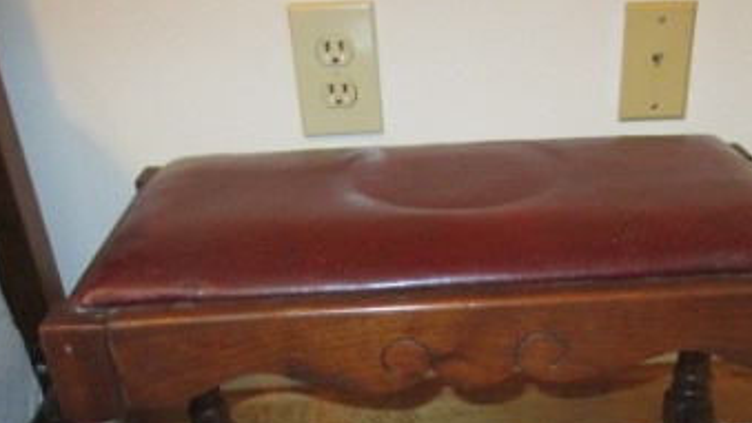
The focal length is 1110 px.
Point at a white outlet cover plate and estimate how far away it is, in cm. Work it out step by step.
Pixel: (342, 71)
Edge pixels: (327, 3), (344, 133)
Span in pixels = sqrt((344 - 327)^2 + (133 - 3)^2) = 131 px
Actual span: about 11.6 cm
Depth = focal length * actual span / span in pixels = 1110 * 11.6 / 131 = 98.3 cm
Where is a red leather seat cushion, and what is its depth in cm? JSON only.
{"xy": [446, 218], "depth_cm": 72.6}
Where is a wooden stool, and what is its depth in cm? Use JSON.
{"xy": [469, 324], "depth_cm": 69.6}
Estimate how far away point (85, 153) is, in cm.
99.8
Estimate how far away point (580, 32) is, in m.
0.979
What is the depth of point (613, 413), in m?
1.210
